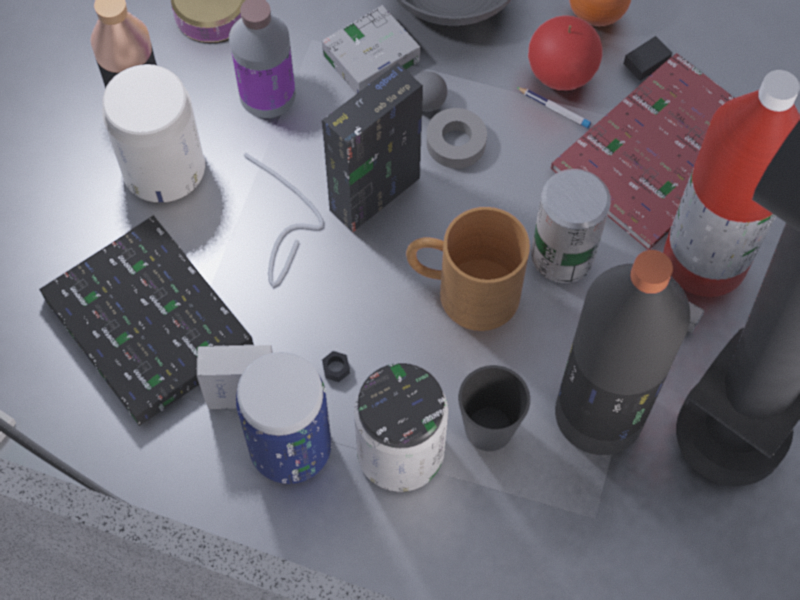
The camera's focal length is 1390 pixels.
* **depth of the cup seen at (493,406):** 1.36 m
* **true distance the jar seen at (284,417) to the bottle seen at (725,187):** 0.44 m
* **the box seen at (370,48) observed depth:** 1.51 m
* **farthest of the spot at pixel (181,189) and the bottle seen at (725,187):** the spot at pixel (181,189)
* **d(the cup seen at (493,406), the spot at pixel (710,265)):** 0.25 m
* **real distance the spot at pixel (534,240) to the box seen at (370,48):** 0.30 m
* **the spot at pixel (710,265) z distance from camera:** 1.36 m
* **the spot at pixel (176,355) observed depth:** 1.36 m
